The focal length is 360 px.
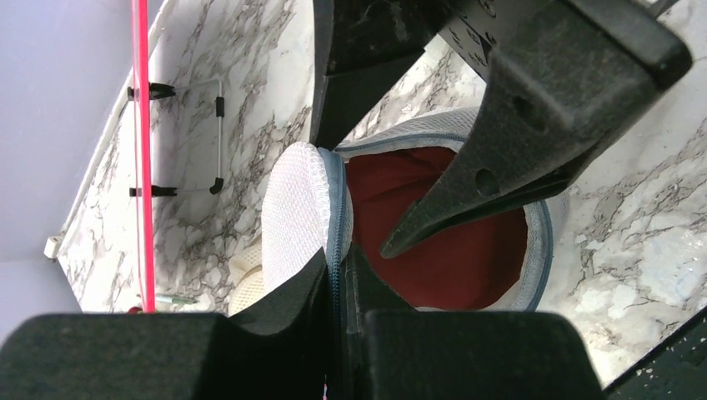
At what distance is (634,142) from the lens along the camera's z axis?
0.27m

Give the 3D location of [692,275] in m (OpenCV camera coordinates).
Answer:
(0.234, 0.049, 0.250)

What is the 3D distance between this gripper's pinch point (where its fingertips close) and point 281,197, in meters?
0.07

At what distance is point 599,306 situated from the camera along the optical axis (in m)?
0.27

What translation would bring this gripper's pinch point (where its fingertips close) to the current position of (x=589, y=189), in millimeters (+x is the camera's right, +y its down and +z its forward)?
(190, -30, 132)

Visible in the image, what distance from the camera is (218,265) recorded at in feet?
1.56

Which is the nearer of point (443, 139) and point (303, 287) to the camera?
point (303, 287)

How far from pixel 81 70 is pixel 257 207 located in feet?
1.28

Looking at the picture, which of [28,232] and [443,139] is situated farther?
[28,232]

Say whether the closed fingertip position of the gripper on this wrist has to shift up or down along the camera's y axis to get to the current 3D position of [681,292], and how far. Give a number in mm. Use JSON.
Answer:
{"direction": "down", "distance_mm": 44}

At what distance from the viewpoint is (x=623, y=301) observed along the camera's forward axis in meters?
0.27

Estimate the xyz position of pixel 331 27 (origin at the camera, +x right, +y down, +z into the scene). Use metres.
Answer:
(-0.009, -0.060, 0.123)

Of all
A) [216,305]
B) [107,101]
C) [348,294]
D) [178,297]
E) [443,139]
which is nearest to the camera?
[348,294]

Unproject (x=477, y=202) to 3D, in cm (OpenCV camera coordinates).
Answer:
(3.4, -0.1, 10.2)

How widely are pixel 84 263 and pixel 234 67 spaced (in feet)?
1.52

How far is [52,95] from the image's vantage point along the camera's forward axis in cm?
55.4

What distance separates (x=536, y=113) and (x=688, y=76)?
0.29m

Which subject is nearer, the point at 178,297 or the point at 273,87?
the point at 273,87

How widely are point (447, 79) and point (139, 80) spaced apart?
0.26 m

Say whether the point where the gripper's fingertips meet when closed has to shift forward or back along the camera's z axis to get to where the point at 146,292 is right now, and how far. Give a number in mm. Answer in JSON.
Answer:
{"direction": "forward", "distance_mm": 121}

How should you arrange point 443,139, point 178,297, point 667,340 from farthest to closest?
1. point 178,297
2. point 667,340
3. point 443,139

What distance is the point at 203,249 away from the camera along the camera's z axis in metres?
0.49

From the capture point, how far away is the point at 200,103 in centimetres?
50.7

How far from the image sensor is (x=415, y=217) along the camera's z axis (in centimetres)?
13.1

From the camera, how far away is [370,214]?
0.22m

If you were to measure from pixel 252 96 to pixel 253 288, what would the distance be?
24.0 cm

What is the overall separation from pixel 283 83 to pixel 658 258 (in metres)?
0.40
